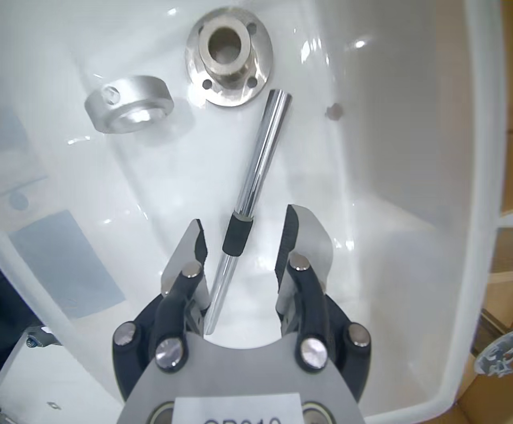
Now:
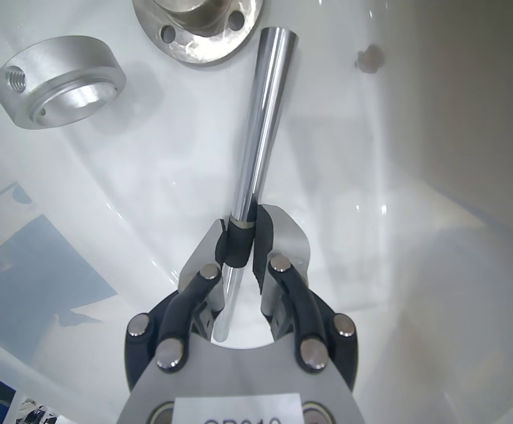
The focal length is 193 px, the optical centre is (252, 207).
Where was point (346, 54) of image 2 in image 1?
[319, 109]
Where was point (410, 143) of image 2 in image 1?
[363, 168]
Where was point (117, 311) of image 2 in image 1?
[113, 308]
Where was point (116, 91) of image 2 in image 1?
[165, 116]
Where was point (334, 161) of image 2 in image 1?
[312, 178]
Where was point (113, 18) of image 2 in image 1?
[167, 68]
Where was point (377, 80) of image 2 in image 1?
[340, 125]
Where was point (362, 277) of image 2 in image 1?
[335, 275]
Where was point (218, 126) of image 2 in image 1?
[231, 147]
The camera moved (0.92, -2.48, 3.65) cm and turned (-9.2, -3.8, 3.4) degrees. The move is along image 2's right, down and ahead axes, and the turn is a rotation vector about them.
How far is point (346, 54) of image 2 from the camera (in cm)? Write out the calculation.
In image 1: (319, 109)
Lens distortion: too large to triangulate
Estimated depth ≈ 8.7 cm
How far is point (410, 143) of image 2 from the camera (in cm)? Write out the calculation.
In image 1: (363, 168)
Lens distortion: too large to triangulate
Estimated depth ≈ 10.1 cm
